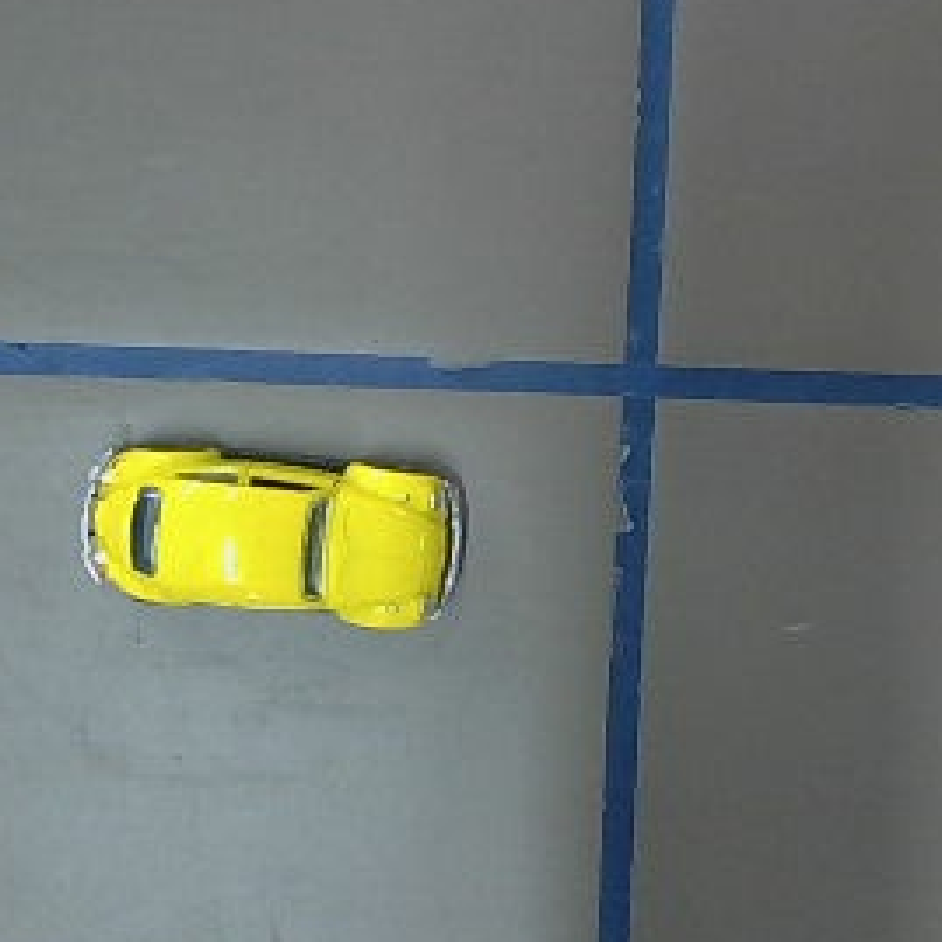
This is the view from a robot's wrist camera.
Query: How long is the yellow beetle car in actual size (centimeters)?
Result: 11.1cm
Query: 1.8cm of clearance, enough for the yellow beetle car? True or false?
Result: false
